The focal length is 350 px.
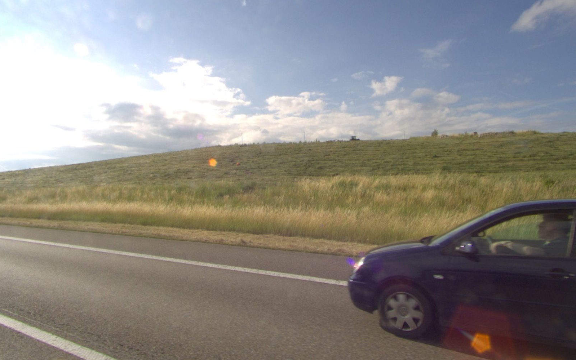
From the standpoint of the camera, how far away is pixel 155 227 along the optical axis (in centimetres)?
1611

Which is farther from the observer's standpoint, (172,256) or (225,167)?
(225,167)

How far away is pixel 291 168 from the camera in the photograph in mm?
47667

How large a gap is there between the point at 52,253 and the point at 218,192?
24.6m

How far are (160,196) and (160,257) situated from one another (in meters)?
23.8

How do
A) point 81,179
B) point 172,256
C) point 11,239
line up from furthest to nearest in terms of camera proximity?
point 81,179 → point 11,239 → point 172,256

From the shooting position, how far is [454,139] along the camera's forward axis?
70730 mm

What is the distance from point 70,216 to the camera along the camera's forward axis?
2141 cm

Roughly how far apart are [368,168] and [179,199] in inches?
893

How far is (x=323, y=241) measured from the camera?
11917 mm

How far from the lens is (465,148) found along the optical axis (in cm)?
5281

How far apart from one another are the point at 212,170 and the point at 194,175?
326cm

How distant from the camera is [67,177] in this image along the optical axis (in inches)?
2699

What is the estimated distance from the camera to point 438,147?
58.5 meters

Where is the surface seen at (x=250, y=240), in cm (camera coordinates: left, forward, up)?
(119, 1115, -185)

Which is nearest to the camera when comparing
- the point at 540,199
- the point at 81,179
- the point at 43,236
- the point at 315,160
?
the point at 43,236

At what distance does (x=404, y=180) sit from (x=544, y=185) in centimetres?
1204

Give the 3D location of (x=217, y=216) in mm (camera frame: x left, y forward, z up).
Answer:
(3310, 16498, -1635)

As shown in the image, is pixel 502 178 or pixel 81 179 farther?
pixel 81 179

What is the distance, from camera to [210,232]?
47.5 ft

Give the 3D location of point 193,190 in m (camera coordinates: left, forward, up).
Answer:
(9.65, 35.71, -1.05)

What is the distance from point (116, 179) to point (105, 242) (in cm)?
5150

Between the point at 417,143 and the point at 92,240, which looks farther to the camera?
the point at 417,143
